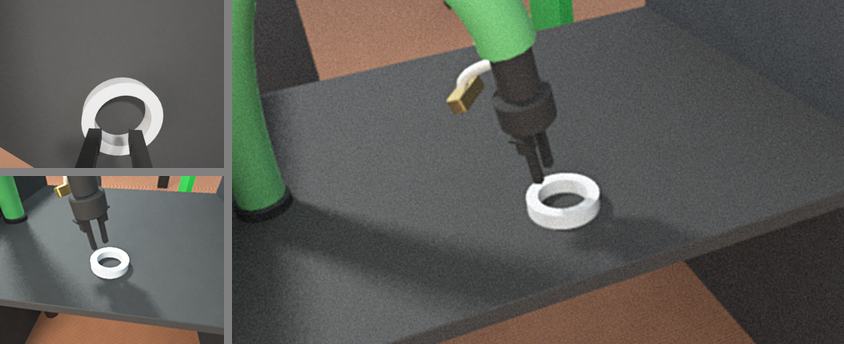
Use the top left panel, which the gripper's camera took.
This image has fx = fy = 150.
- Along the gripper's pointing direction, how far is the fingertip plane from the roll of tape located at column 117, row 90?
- The roll of tape located at column 117, row 90: 4.4 centimetres.
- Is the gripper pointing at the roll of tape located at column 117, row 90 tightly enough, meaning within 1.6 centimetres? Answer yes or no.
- no
